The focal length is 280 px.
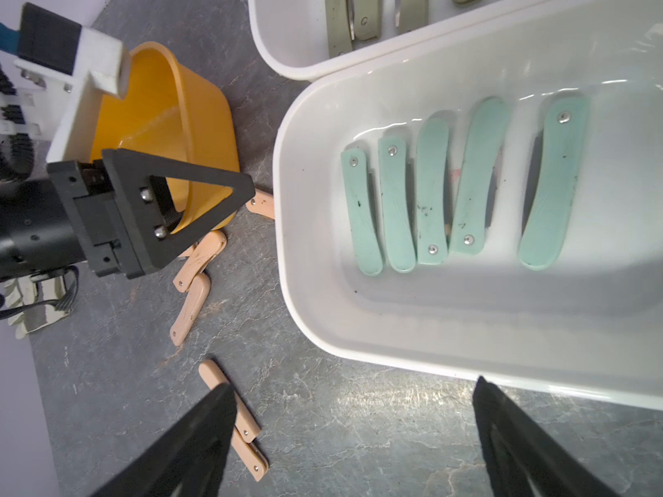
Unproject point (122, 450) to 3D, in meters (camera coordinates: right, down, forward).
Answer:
(-0.320, 0.291, 0.460)

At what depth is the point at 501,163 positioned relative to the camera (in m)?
0.179

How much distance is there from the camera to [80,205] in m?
0.163

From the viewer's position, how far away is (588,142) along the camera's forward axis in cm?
15.7

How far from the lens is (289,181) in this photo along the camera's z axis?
0.201 metres

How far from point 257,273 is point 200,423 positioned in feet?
0.714

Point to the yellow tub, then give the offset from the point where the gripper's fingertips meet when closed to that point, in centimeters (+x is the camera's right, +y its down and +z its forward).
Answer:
(214, 150), offset (-11.1, -13.1, 16.1)

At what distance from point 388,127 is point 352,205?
6.2 cm

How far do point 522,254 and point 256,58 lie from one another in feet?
0.922

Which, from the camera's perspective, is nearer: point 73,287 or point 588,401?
point 588,401

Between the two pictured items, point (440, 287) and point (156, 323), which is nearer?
point (440, 287)

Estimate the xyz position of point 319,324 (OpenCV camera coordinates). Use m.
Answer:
(-0.007, 0.048, 0.193)

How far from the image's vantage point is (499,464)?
8.3cm

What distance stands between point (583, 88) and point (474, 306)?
0.143 metres

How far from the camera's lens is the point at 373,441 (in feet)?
0.803

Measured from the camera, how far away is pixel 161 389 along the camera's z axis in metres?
0.396

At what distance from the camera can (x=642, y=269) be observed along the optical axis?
149 mm

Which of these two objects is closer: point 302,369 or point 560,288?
point 560,288
